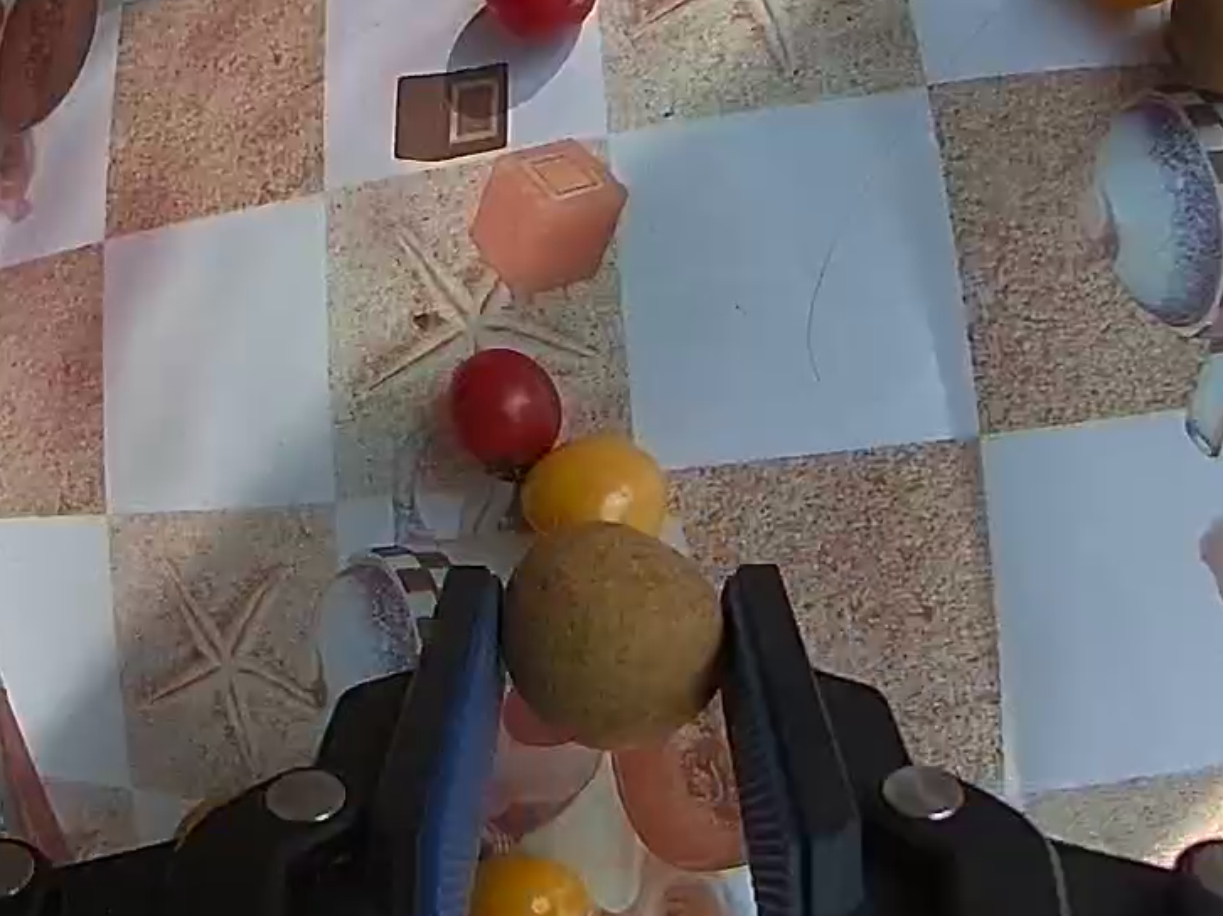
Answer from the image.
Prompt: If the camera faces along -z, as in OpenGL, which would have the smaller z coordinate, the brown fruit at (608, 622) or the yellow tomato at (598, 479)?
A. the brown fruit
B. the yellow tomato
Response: B.

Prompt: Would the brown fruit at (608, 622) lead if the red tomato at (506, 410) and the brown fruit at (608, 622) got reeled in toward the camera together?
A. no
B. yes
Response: B.

